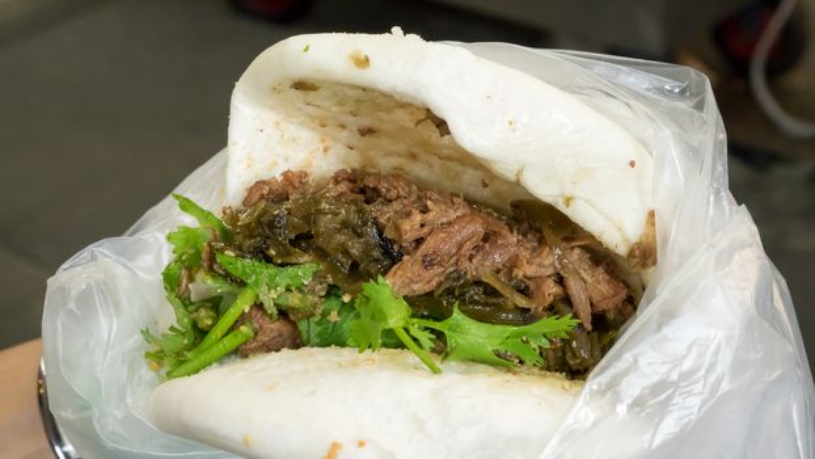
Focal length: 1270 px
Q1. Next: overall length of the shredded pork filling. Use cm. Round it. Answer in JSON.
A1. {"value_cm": 10}

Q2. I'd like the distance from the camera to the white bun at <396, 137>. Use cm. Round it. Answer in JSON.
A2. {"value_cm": 30}

